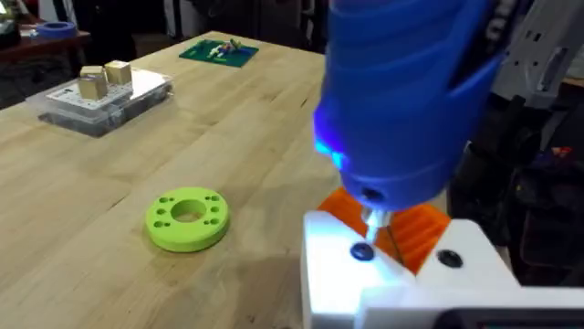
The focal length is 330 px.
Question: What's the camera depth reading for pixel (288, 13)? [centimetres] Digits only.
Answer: 176.7

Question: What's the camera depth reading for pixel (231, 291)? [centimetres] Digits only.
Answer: 31.5

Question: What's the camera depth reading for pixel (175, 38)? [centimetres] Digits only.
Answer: 217.5

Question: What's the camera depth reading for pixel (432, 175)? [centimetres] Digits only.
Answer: 11.3

